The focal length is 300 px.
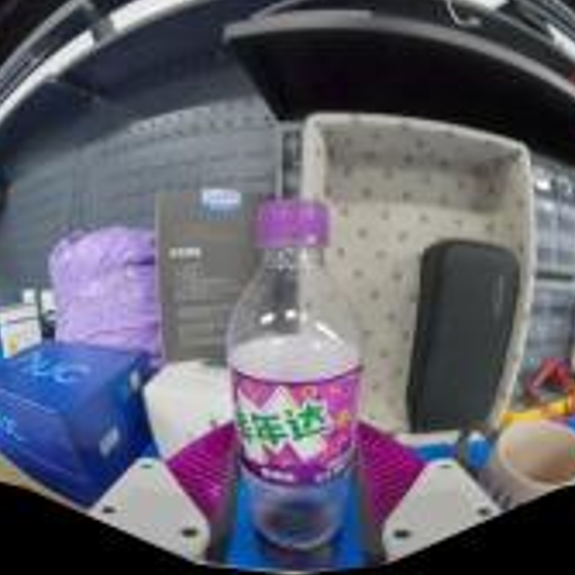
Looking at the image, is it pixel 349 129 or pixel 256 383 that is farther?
pixel 349 129

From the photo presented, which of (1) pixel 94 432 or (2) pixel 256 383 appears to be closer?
(2) pixel 256 383

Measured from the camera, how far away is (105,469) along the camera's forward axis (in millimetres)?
199

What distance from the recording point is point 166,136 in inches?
21.90

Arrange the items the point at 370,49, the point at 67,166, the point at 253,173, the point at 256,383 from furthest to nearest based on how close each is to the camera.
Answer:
the point at 67,166
the point at 253,173
the point at 370,49
the point at 256,383

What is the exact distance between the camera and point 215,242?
0.324m

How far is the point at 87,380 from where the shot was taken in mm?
230

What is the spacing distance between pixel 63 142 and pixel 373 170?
2.847 ft

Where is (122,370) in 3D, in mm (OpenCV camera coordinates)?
(-170, 82, 267)

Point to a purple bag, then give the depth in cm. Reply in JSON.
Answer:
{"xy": [108, 284], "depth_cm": 34.0}

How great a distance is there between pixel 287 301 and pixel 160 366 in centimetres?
30.0

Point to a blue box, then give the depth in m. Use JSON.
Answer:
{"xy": [60, 411], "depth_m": 0.167}

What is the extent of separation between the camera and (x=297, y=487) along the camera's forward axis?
10.7cm

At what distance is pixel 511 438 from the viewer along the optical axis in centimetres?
16.7

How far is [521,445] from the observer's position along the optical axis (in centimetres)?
16.7

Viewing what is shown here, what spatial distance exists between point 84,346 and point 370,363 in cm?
37.2

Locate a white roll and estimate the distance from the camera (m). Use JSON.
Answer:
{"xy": [187, 404], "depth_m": 0.257}

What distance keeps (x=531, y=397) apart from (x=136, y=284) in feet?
1.747

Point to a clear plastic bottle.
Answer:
[294, 383]

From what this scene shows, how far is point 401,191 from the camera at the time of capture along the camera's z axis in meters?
0.324

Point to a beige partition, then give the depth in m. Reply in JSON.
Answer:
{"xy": [390, 211], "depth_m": 0.330}

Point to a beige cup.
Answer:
(538, 459)

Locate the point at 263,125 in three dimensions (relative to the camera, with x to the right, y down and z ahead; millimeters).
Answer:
(-48, -313, 522)
